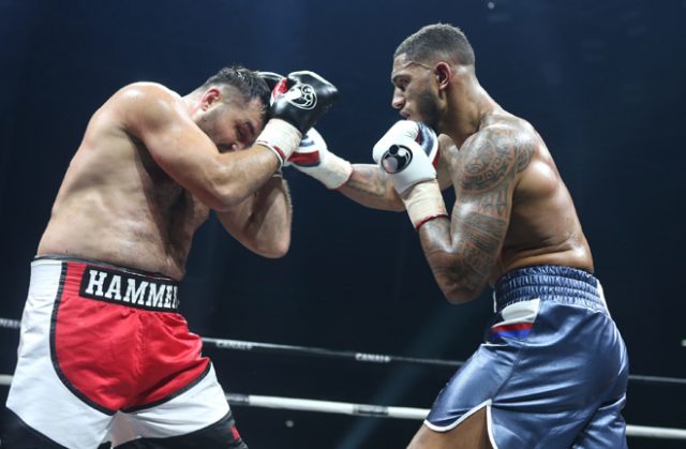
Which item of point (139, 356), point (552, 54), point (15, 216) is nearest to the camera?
point (139, 356)

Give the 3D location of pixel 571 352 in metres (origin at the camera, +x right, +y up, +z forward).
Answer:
(0.52, -0.29, 1.63)

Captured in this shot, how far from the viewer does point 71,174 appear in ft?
5.61

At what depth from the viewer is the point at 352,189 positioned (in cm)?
246

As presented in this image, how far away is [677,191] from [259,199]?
9.47ft

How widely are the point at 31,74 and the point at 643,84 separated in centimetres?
330

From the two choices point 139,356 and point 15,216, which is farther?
point 15,216

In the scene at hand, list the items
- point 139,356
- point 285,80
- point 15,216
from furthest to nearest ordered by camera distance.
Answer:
point 15,216, point 285,80, point 139,356

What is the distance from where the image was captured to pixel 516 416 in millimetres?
1582

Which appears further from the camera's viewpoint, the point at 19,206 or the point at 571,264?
the point at 19,206

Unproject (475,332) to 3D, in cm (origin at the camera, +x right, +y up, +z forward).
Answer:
(72, -59, 387)

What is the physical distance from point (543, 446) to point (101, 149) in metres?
1.23

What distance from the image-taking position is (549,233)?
176cm

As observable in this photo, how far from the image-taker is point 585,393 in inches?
63.7

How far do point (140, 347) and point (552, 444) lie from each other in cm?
96

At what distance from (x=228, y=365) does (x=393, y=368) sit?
0.86 metres

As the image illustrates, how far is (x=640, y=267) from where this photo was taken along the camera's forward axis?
13.1 feet

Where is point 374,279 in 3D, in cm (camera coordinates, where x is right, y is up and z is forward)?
(17, -29, 381)

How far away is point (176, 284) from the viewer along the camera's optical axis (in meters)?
1.79

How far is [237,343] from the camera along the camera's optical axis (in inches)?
115

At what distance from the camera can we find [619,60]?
407 centimetres

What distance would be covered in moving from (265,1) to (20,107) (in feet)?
4.48
